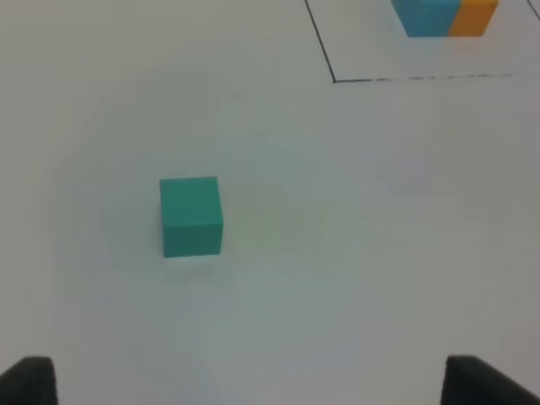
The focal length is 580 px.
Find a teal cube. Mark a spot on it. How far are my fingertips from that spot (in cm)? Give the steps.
Where the fingertips would meet: pixel (254, 374), depth ≈ 12.4 cm
Teal cube: pixel (191, 216), depth ≈ 38.1 cm
Forward = object depth - fingertip depth = 38.1 - 12.4 = 25.7 cm
Right of the fingertips ≈ -3.5 cm
Down from the fingertips ≈ -4.1 cm
Total distance = sqrt(forward^2 + right^2 + down^2) = sqrt(25.7^2 + (-3.5)^2 + (-4.1)^2) = 26.3 cm
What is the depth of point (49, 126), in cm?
46.3
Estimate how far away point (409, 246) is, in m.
0.426
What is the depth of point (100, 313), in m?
0.373
